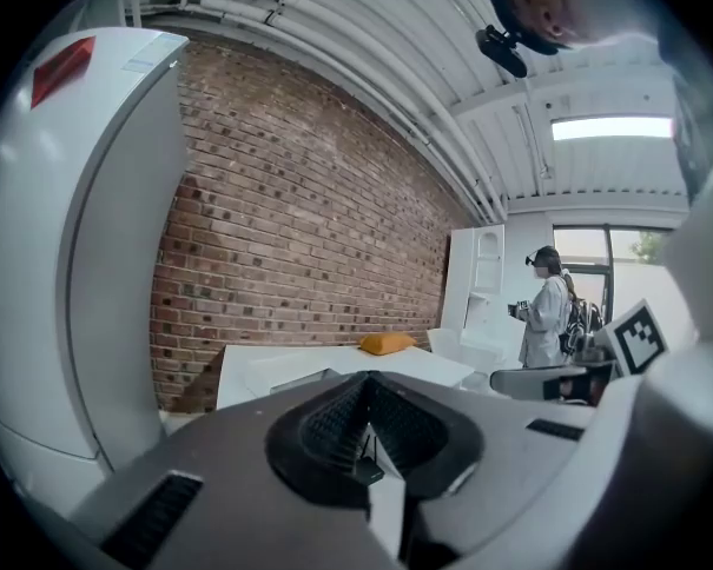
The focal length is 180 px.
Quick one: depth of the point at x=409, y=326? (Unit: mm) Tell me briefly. 1475 mm.
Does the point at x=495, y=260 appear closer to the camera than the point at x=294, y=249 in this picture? No.
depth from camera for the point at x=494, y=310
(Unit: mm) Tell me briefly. Maybe 2117 mm.
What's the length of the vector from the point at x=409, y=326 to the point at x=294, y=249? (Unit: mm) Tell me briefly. Around 1121 mm.
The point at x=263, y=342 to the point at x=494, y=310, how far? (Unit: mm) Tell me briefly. Around 2740 mm.
